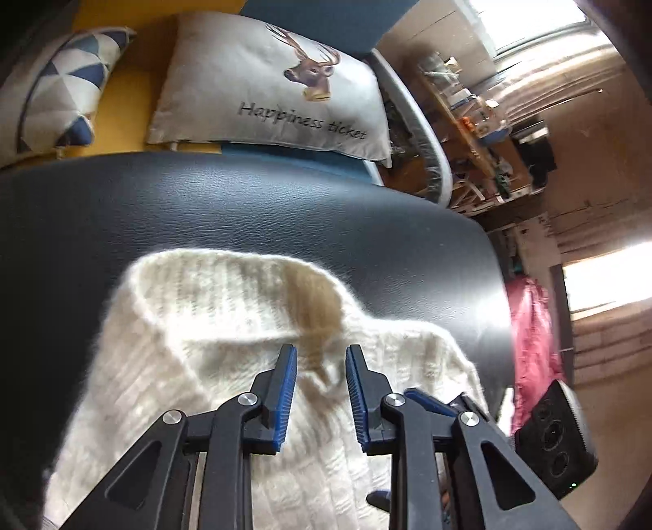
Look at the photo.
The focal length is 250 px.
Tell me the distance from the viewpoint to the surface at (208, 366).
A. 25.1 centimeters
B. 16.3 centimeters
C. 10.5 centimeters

C

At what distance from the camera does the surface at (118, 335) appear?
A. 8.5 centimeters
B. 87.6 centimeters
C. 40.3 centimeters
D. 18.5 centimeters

A

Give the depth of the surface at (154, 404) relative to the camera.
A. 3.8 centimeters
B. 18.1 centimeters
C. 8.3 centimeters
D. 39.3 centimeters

C

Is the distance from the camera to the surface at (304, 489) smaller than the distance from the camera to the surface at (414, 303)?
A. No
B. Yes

B

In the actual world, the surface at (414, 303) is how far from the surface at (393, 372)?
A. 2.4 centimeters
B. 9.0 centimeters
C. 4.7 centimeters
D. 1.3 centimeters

B

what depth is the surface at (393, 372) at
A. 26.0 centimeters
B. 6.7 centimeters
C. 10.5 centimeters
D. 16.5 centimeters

D

